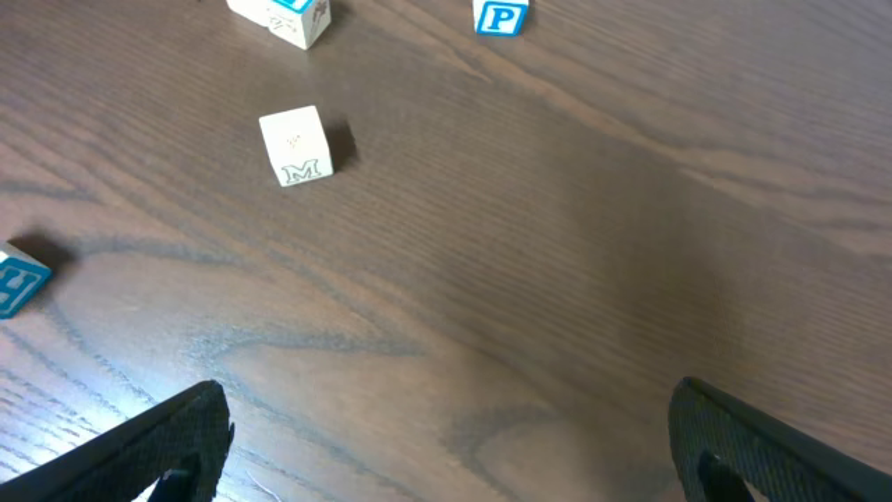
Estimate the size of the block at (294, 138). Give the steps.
Actual size ~ 3.8 cm
Opposite edges: (288, 112), (305, 181)
Apparent size = sqrt((305 - 288)**2 + (181 - 112)**2) = 71 px
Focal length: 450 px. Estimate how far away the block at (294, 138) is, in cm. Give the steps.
Depth = focal length * actual size / apparent size = 450 * 3.8 / 71 = 24.1 cm
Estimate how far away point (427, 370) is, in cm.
24.2
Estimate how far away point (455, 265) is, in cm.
26.1
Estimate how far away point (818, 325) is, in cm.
28.4
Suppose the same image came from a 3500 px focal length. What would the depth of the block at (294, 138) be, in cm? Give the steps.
Depth = focal length * actual size / apparent size = 3500 * 3.8 / 71 = 187.3 cm
